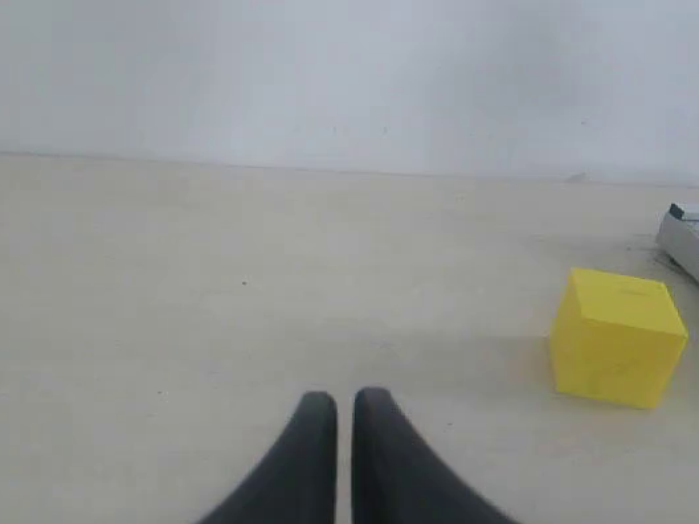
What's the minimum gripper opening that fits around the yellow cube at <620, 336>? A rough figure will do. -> 82 millimetres or so.
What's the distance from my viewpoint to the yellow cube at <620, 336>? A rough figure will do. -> Its depth is about 388 millimetres.
